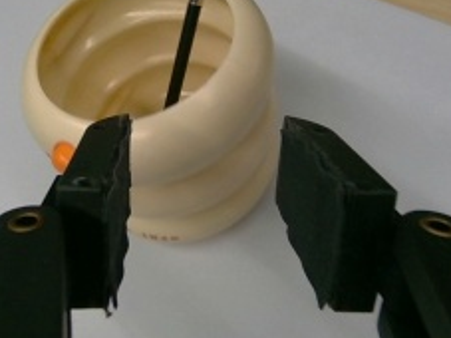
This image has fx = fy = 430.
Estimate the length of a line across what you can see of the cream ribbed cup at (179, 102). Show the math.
Actual span ≈ 12.1 cm
Edge pixels: (70, 3), (268, 183)
Span in the image = √((268 − 70)² + (183 − 3)²) = 268 px
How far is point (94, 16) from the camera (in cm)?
19.7
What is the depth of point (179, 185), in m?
0.16
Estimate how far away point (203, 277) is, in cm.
20.6
